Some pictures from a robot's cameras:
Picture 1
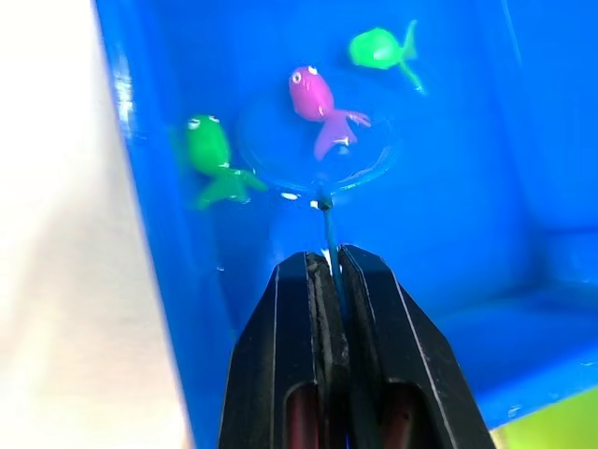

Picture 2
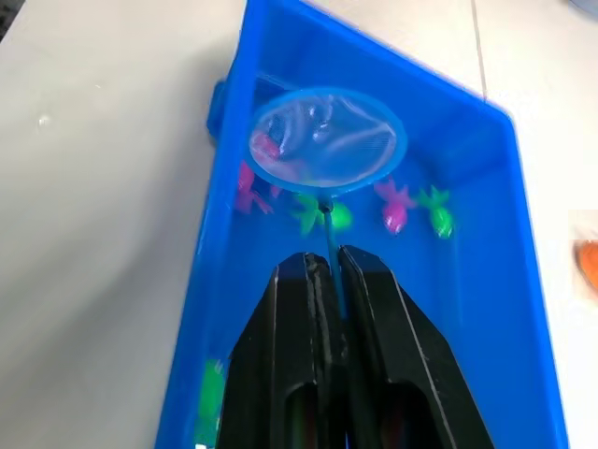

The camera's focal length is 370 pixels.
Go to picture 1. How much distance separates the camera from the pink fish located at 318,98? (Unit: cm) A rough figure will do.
15 cm.
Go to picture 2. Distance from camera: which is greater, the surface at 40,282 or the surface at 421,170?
The surface at 421,170.
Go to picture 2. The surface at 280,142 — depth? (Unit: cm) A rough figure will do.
17 cm.
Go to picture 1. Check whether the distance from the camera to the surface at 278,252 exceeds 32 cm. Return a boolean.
False
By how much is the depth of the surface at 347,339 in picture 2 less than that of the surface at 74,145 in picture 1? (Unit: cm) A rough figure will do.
9 cm.
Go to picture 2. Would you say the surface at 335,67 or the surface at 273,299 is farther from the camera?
The surface at 335,67.
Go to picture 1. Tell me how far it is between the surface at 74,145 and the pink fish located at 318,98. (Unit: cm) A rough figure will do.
11 cm.
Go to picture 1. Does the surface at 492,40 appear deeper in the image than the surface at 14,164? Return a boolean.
True
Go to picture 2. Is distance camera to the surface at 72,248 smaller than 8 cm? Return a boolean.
False
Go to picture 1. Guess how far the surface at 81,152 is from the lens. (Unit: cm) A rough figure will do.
16 cm.
